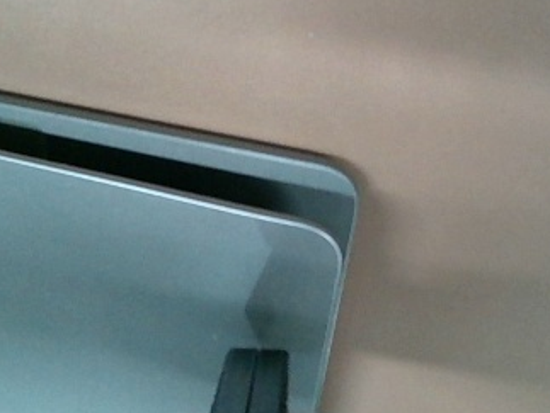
Prompt: Out of the surface at (133, 325) and the surface at (336, 63), which one is the farther away?
Response: surface at (133, 325)

Prompt: Please verify whether the lens is less than 9 inches from the surface at (472, 140). Answer yes or no.
Response: Yes.

Prompt: Compute the depth of the surface at (281, 403) in camera coordinates. (in inches) Roughly is fine. Leave out the unit.
Response: 5

Prompt: How far apart, point to point, are the surface at (503, 90) and the surface at (302, 133)? (in inches) Roughly is fine. Leave out the unit.
Response: 2

Prompt: Checking: how far is the surface at (302, 133) from my camera right now? (in inches) Roughly is fine. Leave out the unit.
Response: 7

